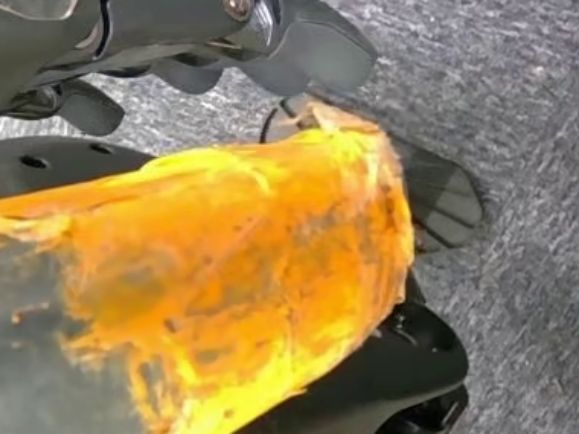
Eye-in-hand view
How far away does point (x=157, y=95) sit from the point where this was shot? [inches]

It's roughly 28.3 in from the lens.

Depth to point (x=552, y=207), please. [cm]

Depth: 60.7 cm.

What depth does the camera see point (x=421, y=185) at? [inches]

24.9 in, roughly.

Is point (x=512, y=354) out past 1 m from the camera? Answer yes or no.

no

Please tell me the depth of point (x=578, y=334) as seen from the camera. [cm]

I'd say 62.1 cm.

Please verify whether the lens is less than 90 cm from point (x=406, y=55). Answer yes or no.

yes

